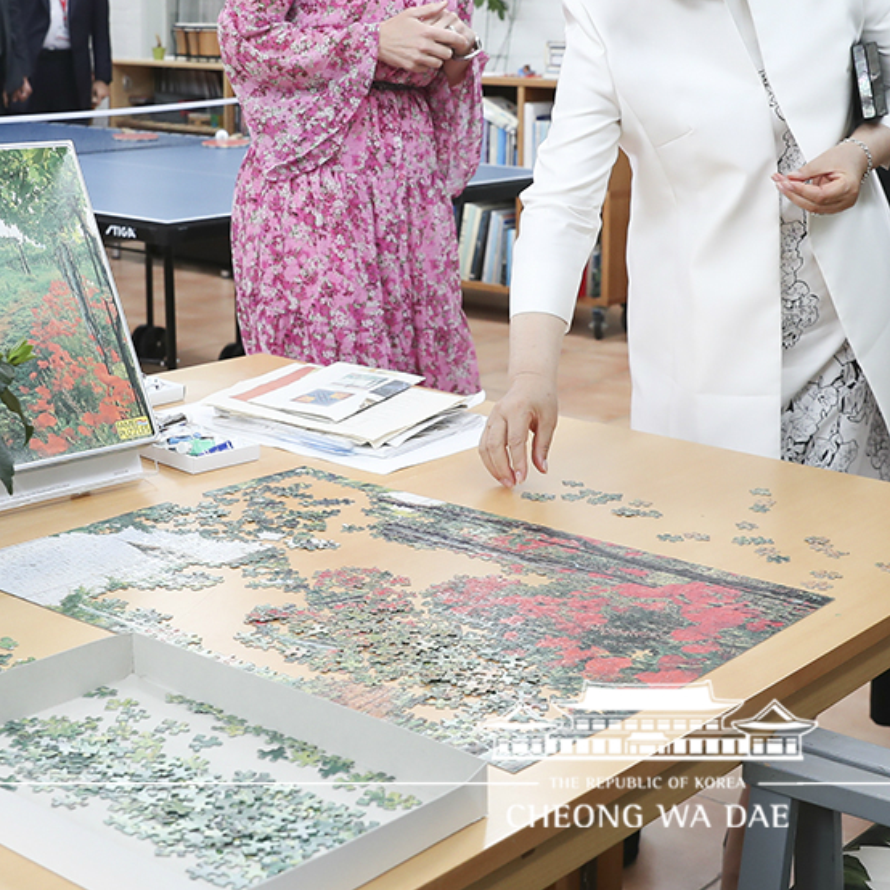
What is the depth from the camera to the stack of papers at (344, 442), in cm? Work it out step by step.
Opposite edges: (209, 396), (479, 440)
Actual size across the view ≈ 36.0 cm
Size in pixels = sqrt((479 - 209)^2 + (440 - 396)^2) = 274 px
Focal length ≈ 1520 px
Distance = focal length * actual size / size in pixels = 1520 * 36.0 / 274 = 199.7 cm
